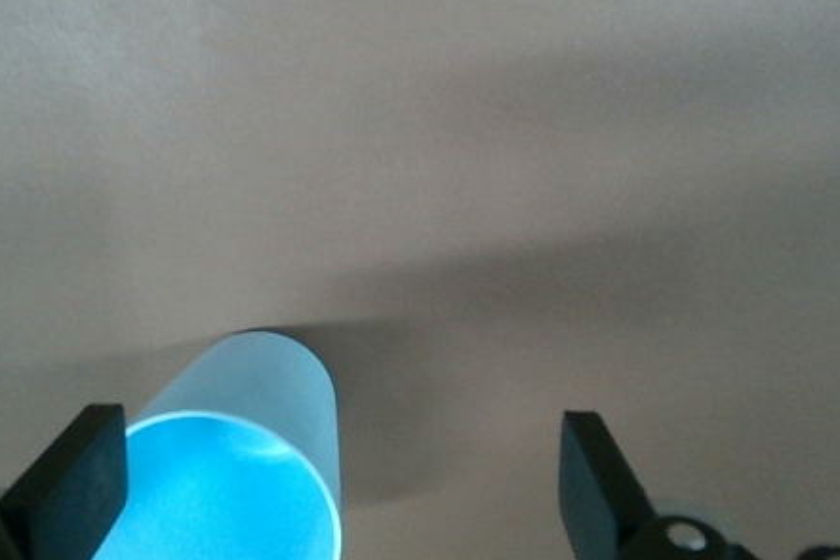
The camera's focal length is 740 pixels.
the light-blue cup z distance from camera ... 256 mm.
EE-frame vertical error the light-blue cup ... 72 mm down.
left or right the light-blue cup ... Left.
